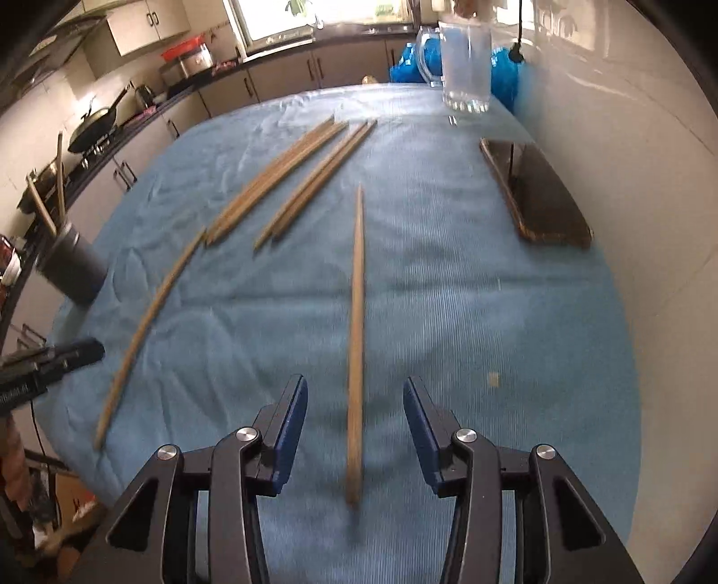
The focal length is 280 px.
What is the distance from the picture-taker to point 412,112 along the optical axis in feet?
1.04

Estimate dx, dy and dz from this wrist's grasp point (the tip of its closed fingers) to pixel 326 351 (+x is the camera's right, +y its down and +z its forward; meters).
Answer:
(-0.017, -0.012, 0.032)

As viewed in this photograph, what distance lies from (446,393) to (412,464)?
0.04 meters

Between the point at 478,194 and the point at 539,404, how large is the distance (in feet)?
0.59

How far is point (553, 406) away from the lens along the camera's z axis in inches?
4.79

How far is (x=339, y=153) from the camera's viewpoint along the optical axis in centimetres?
27.1

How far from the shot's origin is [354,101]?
367mm

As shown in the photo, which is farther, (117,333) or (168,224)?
(168,224)

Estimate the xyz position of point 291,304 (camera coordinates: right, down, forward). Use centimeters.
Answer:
(-4.2, -0.4, 18.2)

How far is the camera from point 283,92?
1108 mm

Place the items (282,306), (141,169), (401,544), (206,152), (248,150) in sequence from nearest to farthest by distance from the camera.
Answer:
(401,544) < (282,306) < (248,150) < (206,152) < (141,169)

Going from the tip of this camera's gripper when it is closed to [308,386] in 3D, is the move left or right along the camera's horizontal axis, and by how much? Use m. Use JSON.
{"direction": "left", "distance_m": 0.027}

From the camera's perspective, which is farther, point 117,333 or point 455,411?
point 117,333

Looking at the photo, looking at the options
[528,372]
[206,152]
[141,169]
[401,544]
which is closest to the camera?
[401,544]

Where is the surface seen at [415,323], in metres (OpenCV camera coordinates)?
(0.037, 0.008, 0.162)

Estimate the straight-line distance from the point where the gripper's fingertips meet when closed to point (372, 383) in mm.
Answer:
21

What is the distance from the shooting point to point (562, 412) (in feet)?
0.39

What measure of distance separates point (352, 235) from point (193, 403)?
168 mm

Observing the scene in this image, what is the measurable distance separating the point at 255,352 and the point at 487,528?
158 millimetres

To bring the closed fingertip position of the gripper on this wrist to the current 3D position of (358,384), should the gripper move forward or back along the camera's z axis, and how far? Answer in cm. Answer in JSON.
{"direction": "forward", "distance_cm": 1.9}

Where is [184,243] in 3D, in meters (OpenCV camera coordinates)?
(-0.176, -0.069, 0.240)

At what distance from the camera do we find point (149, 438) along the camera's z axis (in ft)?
0.47

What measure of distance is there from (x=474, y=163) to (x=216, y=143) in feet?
1.36

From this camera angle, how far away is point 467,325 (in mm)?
156

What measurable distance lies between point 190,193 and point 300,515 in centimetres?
36.9

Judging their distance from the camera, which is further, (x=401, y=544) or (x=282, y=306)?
(x=282, y=306)

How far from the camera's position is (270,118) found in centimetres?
38.3
